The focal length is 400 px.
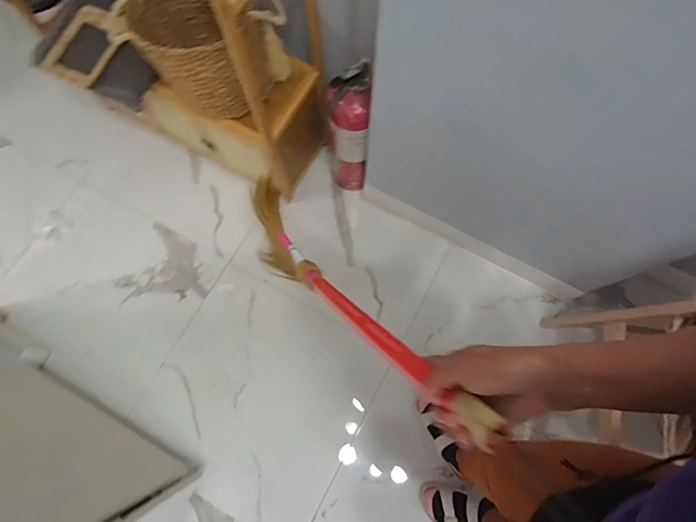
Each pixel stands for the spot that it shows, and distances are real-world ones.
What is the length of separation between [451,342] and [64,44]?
4.447 ft

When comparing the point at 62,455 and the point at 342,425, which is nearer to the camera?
the point at 62,455

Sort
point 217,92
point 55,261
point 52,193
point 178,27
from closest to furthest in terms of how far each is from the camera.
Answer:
1. point 217,92
2. point 178,27
3. point 55,261
4. point 52,193

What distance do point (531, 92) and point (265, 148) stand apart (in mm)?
649

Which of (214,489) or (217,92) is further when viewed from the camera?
(214,489)

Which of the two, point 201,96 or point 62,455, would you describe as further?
point 201,96

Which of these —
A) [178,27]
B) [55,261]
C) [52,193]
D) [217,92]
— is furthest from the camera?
[52,193]

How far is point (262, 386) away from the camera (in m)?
1.169

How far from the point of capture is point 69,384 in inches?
44.13

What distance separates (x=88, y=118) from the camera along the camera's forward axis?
148.2 cm

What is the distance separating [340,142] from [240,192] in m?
0.422

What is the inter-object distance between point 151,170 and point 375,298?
3.061 ft

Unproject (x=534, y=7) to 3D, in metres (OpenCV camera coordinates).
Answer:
(0.254, -0.344, 0.541)

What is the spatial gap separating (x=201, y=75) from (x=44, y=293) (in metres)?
0.863

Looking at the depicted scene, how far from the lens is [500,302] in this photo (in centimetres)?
126.4

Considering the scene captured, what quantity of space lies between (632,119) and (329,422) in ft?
3.252

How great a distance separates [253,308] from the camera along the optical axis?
1230 millimetres

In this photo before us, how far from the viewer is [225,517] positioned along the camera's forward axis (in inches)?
42.16

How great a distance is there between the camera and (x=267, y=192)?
1.011 metres

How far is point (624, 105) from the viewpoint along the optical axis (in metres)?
0.555

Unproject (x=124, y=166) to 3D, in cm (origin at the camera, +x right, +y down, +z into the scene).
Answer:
(-84.7, -35.8, 151.5)

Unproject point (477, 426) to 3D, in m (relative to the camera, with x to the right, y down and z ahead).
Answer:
(0.101, 0.128, 0.309)

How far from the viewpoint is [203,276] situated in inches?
49.36
